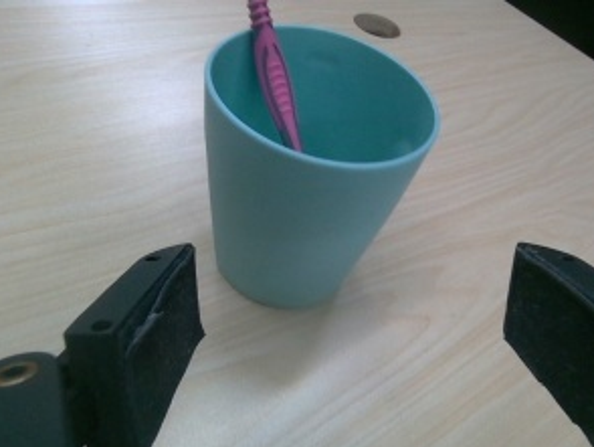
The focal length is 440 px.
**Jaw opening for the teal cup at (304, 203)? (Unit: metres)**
Somewhere near 0.073m.

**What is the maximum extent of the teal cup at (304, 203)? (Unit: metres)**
I'd put the teal cup at (304, 203) at 0.120m.

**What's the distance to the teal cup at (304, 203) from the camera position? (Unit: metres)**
I'd estimate 0.147m.

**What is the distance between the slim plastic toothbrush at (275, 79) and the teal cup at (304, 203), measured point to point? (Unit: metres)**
About 0.060m apart.

